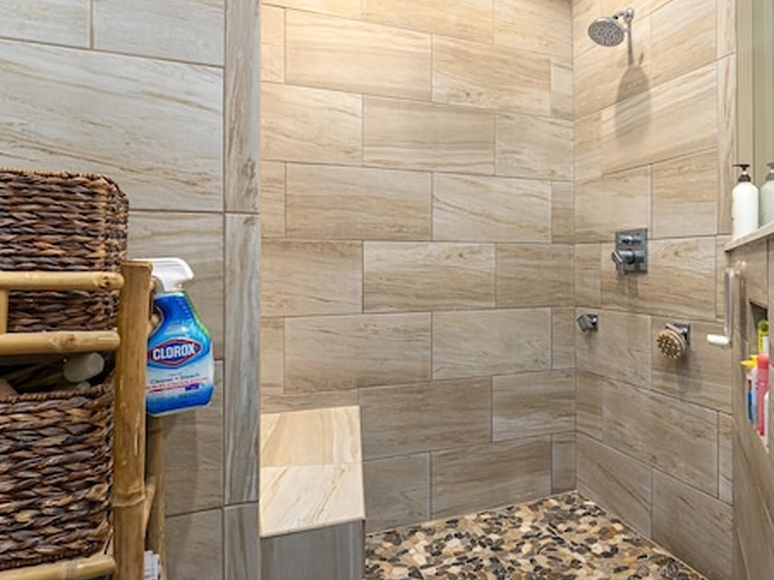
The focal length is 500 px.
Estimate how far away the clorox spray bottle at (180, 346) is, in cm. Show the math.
Opposite edges: (180, 258), (179, 412)
Physical size ≈ 24.6 cm
Size in pixels = sqrt((180 - 179)^2 + (412 - 258)^2) = 154 px
Depth = focal length * physical size / size in pixels = 500 * 24.6 / 154 = 79.9 cm
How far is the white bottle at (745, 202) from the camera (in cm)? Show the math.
Opposite edges: (745, 163), (745, 236)
Physical size ≈ 21.6 cm
Size in pixels = 236 - 163 = 73 px
Depth = focal length * physical size / size in pixels = 500 * 21.6 / 73 = 147.9 cm
